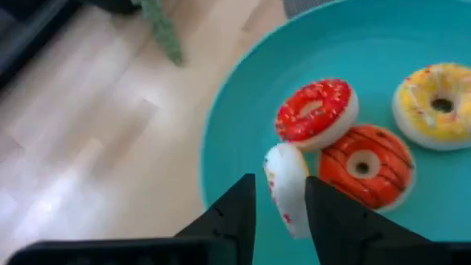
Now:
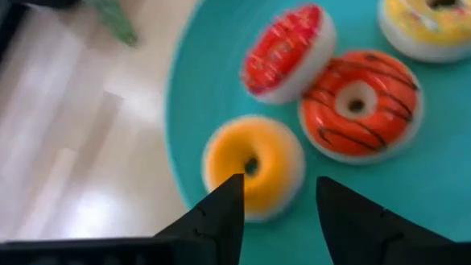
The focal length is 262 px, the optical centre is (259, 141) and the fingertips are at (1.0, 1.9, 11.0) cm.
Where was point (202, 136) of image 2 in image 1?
[230, 158]
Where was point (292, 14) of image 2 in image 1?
[326, 84]
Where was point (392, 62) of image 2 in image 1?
[396, 142]
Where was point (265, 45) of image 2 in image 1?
[299, 101]
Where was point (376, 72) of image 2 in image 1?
[383, 147]
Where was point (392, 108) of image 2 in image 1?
[390, 177]
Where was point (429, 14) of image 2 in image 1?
[430, 113]
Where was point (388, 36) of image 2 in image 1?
[397, 120]
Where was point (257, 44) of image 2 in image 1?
[293, 97]
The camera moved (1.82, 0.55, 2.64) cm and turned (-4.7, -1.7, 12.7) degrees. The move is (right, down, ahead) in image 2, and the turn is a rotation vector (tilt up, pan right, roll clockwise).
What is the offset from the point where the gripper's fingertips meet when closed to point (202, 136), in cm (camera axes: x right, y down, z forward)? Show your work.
Match in image 1: (230, 158)
Lens distortion: small
Corrected for the turn = (230, 158) rotated by (4.7, 1.7, -12.7) degrees = (240, 142)
Disparity in x = 240 - 202 = 38 px
Pixels from centre = 240 - 259 = -19 px
Depth = (focal length * move right - pixels from centre * move ahead) / disparity = (262 * 1.82 - (-19) * 2.64) / 38 = (476.84 - (-50.16)) / 38 = 527 / 38 = 13.9 cm
Right of the camera = (x - centre x) * depth / focal length = (202 - 259) * 13.9 / 262 = -3.0 cm
Down from the camera = (y - centre y) * depth / focal length = (136 - 141) * 13.9 / 262 = -0.3 cm
From the fingertips = (right, down, depth) - fingertips = (-3.0, -0.3, 13.9) - (1.0, 1.9, 11.0) = (-4.0, -2.2, 2.9) cm
Between the fingers? no
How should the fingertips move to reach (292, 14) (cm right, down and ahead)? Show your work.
Match in image 1: (326, 84)
Lens distortion: small
Corrected for the turn = (326, 84) rotated by (4.7, 1.7, -12.7) degrees = (319, 46)
Disparity in y = 46 - 14 = 32 px
Pixels from centre = 46 - 141 = -95 px
Depth = (focal length * move down - pixels from centre * move ahead) / disparity = (262 * 0.55 - (-95) * 2.64) / 32 = (144.1 - (-250.8)) / 32 = 394.9 / 32 = 12.3 cm
Right of the camera = (x - centre x) * depth / focal length = (292 - 259) * 12.3 / 262 = 1.5 cm
Down from the camera = (y - centre y) * depth / focal length = (14 - 141) * 12.3 / 262 = -6.0 cm
From the fingertips = (right, down, depth) - fingertips = (1.5, -6.0, 12.3) - (1.0, 1.9, 11.0) = (0.5, -7.9, 1.3) cm
Between the fingers? no
